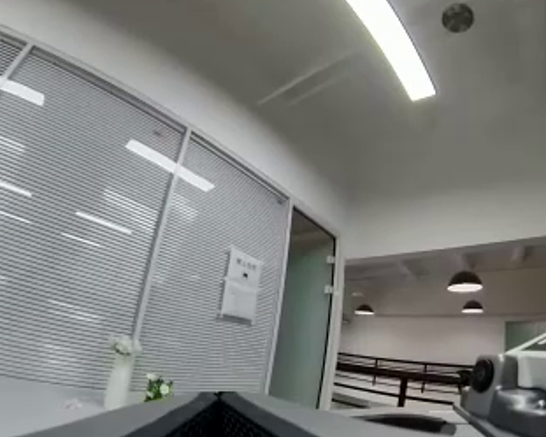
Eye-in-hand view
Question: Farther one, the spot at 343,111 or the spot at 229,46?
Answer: spot at 343,111

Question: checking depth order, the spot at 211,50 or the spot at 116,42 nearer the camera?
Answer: spot at 116,42

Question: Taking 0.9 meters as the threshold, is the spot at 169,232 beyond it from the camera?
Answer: Yes

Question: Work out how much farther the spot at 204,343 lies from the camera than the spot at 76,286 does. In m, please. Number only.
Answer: 0.49

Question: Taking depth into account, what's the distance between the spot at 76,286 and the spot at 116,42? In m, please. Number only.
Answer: 1.64

